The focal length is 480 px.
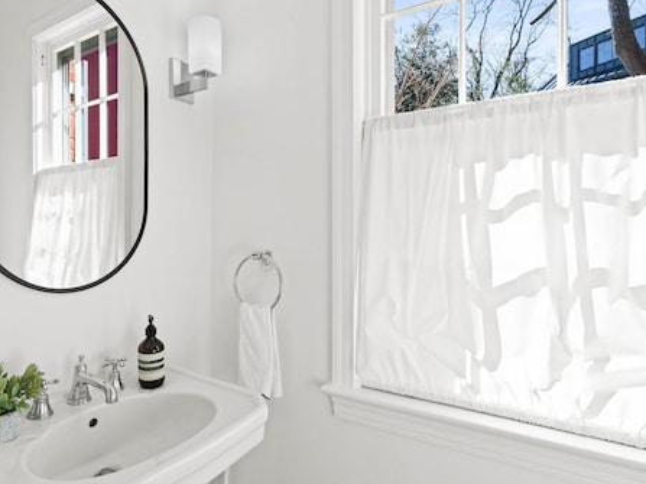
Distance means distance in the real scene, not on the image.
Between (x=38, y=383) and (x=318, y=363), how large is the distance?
848 millimetres

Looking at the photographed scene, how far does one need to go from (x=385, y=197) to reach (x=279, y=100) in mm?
512

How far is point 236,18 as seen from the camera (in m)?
1.72

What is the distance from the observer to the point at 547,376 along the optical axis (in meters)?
1.28

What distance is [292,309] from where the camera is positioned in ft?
5.40

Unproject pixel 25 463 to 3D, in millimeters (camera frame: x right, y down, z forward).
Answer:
(-614, 456, 944)

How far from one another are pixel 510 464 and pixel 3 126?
158 centimetres

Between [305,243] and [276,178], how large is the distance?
251mm

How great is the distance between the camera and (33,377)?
107cm

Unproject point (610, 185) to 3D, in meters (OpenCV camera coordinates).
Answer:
(0.68, -0.14, 1.21)

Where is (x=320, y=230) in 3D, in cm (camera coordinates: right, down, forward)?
(-1, -4, 158)

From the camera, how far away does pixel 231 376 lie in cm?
176

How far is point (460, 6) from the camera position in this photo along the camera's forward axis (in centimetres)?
146

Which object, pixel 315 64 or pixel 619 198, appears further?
pixel 315 64

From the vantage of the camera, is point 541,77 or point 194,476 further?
point 541,77

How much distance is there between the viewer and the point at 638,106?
1.17 meters

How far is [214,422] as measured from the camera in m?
1.18

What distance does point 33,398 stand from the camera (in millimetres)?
1093

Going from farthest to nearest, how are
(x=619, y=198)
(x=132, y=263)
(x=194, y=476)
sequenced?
(x=132, y=263)
(x=619, y=198)
(x=194, y=476)

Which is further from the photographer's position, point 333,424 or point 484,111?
point 333,424

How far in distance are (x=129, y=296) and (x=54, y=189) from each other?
41 cm

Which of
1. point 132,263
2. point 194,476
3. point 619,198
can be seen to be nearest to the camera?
point 194,476

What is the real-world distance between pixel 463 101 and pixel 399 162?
252 millimetres
